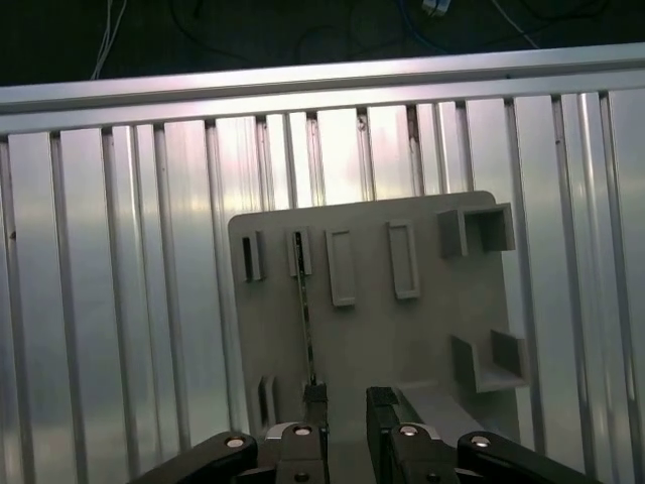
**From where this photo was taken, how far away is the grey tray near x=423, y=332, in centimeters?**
30.4 centimeters.

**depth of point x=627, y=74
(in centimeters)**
32.1 centimeters.

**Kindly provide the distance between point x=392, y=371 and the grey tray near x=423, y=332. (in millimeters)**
38 millimeters.

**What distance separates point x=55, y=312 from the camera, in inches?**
11.9 inches.

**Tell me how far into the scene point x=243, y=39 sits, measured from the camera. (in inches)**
45.4 inches.

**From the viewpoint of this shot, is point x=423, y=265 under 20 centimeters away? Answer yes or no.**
No.

